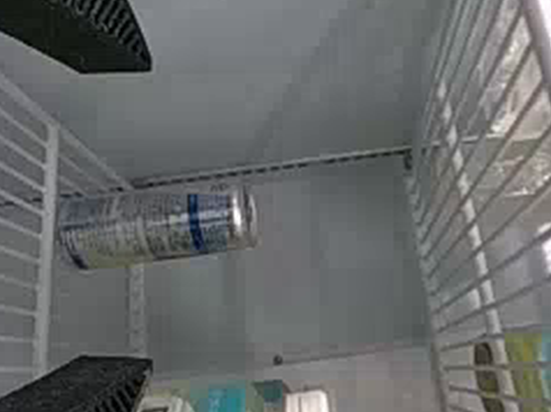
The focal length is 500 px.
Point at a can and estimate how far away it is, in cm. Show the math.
Location: (140, 227)
Edges: (58, 237), (256, 214)
Size in the image = √((256 − 58)² + (237 − 214)²) = 199 px
Physical size ≈ 13.4 cm
Depth = focal length × physical size ÷ size in the image = 500 × 13.4 ÷ 199 = 33.7 cm
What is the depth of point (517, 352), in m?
0.28
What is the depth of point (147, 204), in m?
0.34
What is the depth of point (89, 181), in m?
0.42
